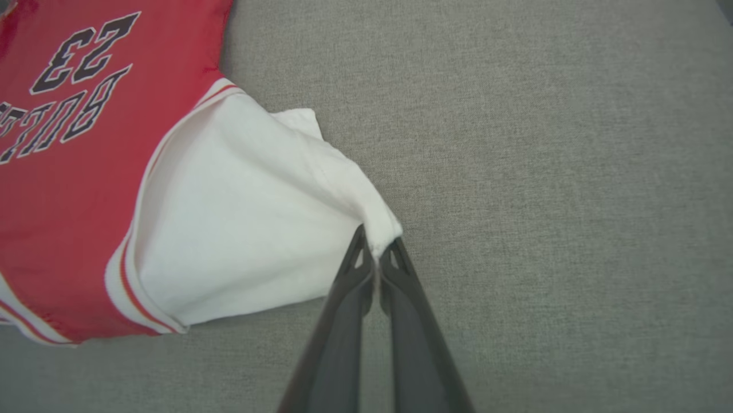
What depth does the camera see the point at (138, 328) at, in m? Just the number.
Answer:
0.145
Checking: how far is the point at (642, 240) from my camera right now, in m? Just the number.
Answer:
0.135
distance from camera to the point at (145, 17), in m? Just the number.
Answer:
0.212
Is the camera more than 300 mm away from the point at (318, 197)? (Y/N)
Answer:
N
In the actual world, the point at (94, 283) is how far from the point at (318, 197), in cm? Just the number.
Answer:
12.6
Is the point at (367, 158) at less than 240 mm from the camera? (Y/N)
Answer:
Y
